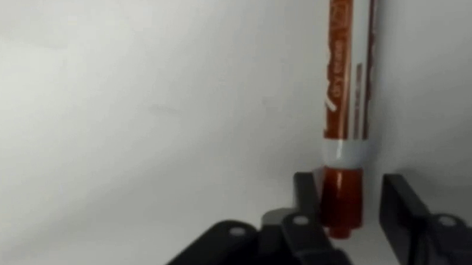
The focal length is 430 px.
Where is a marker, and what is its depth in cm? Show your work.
Pixel: (342, 110)
Edge pixels: (327, 88), (370, 90)
Span in the image = √((370 - 327)² + (90 - 88)²) = 43 px
Actual span ≈ 1.6 cm
Distance from the camera = focal length · actual span / span in the image = 430 · 1.6 / 43 = 16.0 cm
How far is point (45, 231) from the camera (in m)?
0.18
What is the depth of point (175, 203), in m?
0.18
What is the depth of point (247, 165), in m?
0.18
